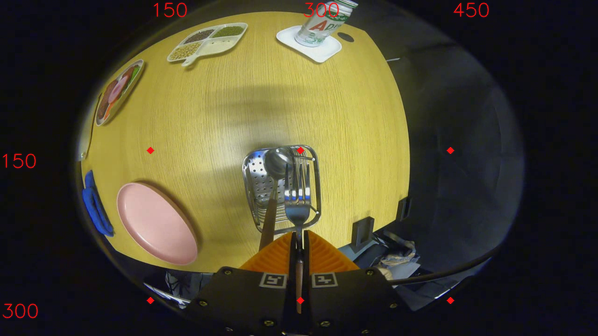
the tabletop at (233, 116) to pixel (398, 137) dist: 0.379 meters
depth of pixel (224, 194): 0.221 meters
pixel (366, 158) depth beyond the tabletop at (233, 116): 0.091 meters
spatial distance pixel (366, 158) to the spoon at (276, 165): 0.193 meters
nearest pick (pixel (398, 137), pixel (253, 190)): pixel (253, 190)
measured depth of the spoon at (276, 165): 0.219 meters
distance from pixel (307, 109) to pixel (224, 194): 0.219 meters
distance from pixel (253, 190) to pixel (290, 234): 0.114 meters
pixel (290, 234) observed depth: 0.131 meters
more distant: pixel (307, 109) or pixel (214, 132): pixel (307, 109)
